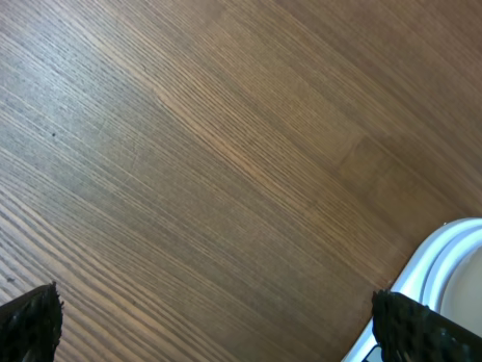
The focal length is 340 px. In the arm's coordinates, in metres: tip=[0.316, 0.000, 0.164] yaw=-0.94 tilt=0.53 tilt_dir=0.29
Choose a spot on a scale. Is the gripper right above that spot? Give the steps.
Scale: at (463, 234)
Where the gripper would land: (180, 240)
Offset right in the picture ≈ 0.237 m
Offset up in the picture ≈ 0.005 m
Picture right, in the arm's axes = (cos(yaw), sin(yaw)) = (cos(-0.94), sin(-0.94)) = (0.590, -0.808)
Picture up, in the arm's axes = (-sin(yaw), cos(yaw)) = (0.808, 0.590)
Move = offset right × picture right + offset up × picture up = 0.237 × (0.590, -0.808) + 0.005 × (0.808, 0.590) = (0.144, -0.189) m
Target = tip + move = (0.316, 0.000) + (0.144, -0.189) = (0.460, -0.189) m
Length of the move = √(0.144² + (-0.189)²) = 0.238 m
Lined up (within 0.02 m)? 0.238 ≥ 0.02, so no
